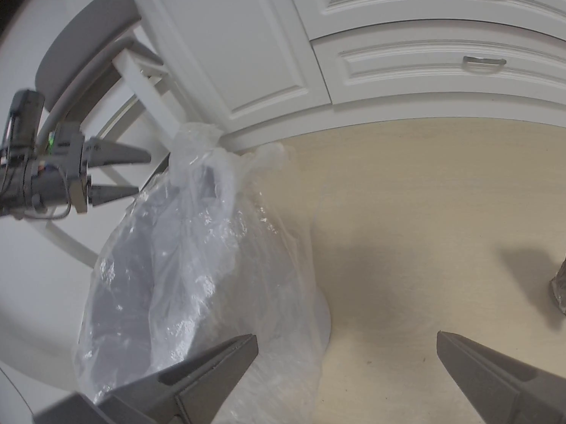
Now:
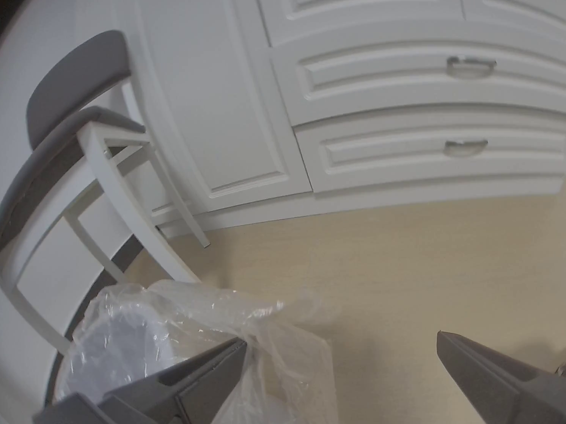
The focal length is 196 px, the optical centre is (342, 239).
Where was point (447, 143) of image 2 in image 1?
[465, 58]
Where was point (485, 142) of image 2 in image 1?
[504, 62]
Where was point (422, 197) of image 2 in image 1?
[440, 111]
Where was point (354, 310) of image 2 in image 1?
[370, 203]
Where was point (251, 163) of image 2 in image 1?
[270, 79]
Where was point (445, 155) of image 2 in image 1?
[463, 70]
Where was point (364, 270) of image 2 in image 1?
[380, 171]
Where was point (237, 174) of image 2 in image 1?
[257, 92]
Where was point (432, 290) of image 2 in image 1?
[443, 188]
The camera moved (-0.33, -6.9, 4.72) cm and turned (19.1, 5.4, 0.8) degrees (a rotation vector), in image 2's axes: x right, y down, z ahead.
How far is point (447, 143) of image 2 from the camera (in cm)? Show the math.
Match in image 1: (465, 58)
Lens distortion: too large to triangulate
Depth by eye ≈ 40.0 cm
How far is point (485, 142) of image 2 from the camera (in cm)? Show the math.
Match in image 1: (504, 62)
Lens distortion: too large to triangulate
Depth by eye ≈ 37.7 cm
